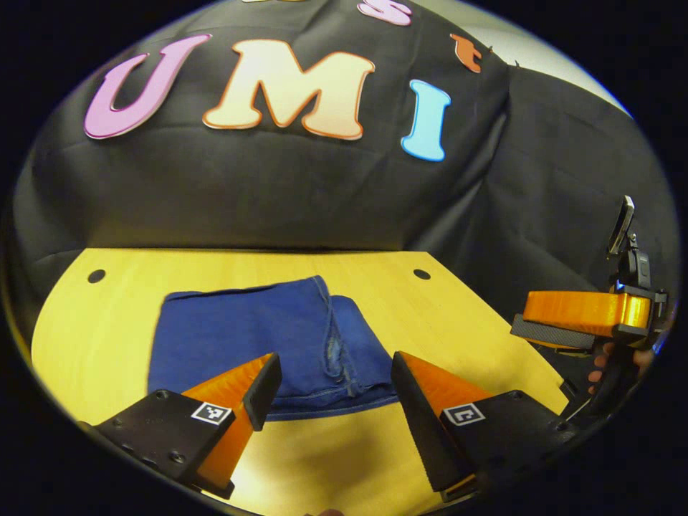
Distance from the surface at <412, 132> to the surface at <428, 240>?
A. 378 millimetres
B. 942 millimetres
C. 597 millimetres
A
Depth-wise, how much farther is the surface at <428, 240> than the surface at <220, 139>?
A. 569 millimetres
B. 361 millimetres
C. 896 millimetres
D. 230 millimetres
B
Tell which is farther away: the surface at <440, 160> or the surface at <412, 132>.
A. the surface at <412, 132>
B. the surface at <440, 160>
B
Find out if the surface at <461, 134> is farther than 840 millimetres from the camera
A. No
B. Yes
A
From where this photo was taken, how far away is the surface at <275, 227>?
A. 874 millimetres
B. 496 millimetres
B
